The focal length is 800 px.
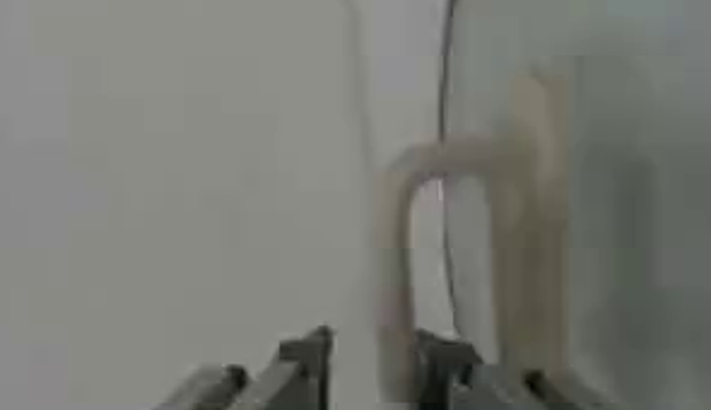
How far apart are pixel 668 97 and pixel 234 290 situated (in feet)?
1.232

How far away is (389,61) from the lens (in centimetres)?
45.3

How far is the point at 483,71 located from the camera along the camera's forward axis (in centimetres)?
30.1

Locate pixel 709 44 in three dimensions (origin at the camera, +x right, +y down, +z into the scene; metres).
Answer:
(0.079, -0.036, 0.176)

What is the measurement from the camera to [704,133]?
0.183m

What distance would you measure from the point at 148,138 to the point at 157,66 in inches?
1.85

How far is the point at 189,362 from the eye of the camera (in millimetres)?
526

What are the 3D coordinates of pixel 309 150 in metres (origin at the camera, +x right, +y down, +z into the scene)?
(-0.030, -0.036, 0.522)

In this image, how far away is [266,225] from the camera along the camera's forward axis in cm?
52.4

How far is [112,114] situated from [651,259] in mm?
381

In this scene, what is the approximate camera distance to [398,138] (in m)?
0.454

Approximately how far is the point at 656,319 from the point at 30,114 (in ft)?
1.353

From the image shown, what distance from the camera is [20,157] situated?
1.638 feet

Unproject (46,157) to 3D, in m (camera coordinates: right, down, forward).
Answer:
(-0.197, -0.030, 0.502)

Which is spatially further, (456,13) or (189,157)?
(189,157)

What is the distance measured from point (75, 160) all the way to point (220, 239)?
105mm

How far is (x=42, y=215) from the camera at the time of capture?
50.5 centimetres

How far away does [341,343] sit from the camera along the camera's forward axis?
0.537 m

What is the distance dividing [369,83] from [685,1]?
33.1cm
